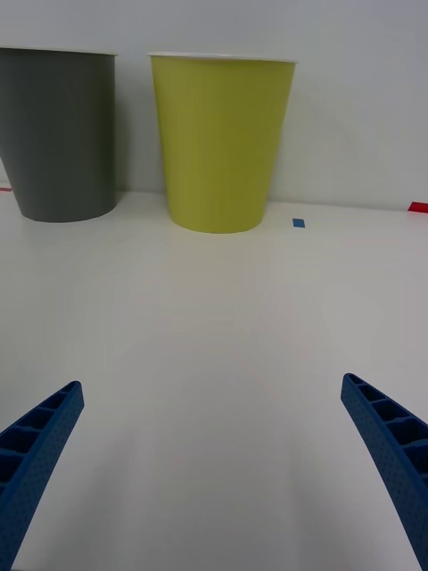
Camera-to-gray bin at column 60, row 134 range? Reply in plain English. Estimated at 482 mm.
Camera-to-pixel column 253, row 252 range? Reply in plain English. Estimated at 495 mm.
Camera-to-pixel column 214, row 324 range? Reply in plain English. Estimated at 352 mm.
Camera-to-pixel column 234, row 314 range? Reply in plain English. Estimated at 367 mm.
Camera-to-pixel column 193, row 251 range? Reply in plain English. Estimated at 487 mm.
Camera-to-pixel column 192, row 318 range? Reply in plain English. Estimated at 359 mm.
